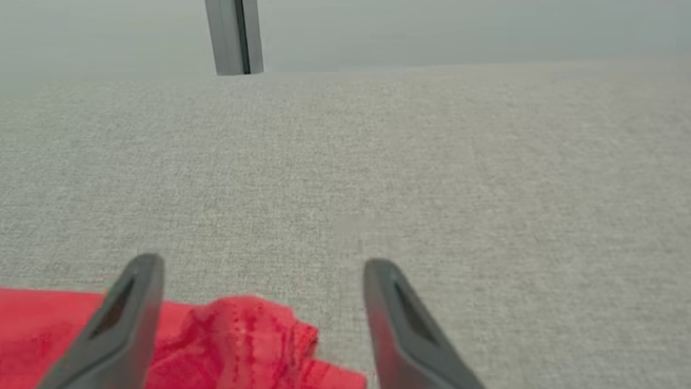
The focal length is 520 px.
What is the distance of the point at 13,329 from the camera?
16.7 centimetres

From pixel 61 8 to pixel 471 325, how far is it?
67.4cm

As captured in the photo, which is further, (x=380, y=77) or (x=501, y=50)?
(x=501, y=50)

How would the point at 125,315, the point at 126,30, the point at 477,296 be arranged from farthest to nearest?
1. the point at 126,30
2. the point at 477,296
3. the point at 125,315

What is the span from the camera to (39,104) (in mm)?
357

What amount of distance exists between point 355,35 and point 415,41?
0.246ft

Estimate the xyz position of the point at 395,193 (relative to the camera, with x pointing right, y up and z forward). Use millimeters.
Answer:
(23, 0, 254)

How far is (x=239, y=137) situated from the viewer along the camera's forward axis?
0.301m

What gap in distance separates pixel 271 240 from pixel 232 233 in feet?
0.061

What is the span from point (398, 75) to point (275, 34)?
0.325 meters

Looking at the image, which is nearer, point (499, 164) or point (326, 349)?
point (326, 349)

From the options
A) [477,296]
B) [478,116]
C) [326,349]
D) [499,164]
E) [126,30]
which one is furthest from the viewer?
[126,30]

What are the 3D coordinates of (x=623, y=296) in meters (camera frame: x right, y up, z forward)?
(0.103, -0.039, 0.206)

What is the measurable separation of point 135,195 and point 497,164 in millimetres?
185

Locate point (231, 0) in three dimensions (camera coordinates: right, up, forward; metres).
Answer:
(-0.145, 0.243, 0.651)

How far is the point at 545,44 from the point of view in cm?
68.1

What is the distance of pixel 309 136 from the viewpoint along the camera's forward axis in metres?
0.300

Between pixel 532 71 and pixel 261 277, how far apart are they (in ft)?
0.923

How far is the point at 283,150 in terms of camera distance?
0.942 ft

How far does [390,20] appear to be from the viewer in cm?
66.2

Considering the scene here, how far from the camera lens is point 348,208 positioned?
244 millimetres

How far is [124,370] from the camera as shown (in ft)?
0.248

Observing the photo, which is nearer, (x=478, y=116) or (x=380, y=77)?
(x=478, y=116)
